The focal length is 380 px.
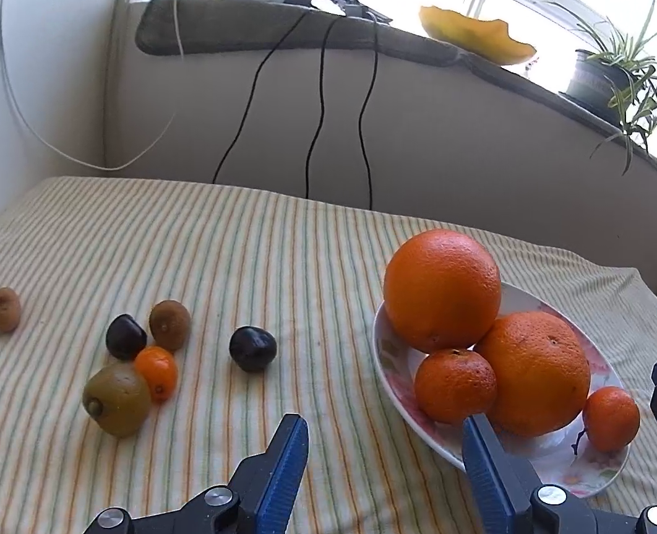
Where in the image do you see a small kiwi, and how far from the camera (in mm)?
[169,323], 193 mm

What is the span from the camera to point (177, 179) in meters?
0.492

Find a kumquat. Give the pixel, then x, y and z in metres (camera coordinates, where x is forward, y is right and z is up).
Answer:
(157, 370), at (0.168, -0.085, -0.047)

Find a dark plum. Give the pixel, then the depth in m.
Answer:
(251, 348), 0.190 m

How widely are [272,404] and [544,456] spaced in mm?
151

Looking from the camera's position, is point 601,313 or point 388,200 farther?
point 388,200

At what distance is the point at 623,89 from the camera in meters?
0.397

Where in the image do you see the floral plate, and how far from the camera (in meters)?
(603, 473), 0.136 meters

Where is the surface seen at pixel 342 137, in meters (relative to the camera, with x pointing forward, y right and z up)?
(0.478, 0.014, 0.171)

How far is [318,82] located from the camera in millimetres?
434

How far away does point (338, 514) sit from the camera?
13.8 centimetres

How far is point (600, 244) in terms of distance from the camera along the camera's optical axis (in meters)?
0.593

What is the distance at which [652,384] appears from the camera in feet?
0.814

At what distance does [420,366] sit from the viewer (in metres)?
0.168

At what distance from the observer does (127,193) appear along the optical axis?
324 mm

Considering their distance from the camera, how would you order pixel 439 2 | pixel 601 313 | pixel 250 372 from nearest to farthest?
1. pixel 250 372
2. pixel 601 313
3. pixel 439 2

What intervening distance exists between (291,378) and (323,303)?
68 millimetres

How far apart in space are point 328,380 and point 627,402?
0.168 m

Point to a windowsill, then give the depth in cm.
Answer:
(268, 28), 39.8 cm

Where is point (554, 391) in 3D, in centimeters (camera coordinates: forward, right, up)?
(15.3, 10.9, -5.9)

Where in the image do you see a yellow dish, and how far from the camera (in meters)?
[476,34], 0.413 meters

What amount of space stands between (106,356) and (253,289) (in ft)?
0.349

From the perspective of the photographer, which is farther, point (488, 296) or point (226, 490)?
point (488, 296)
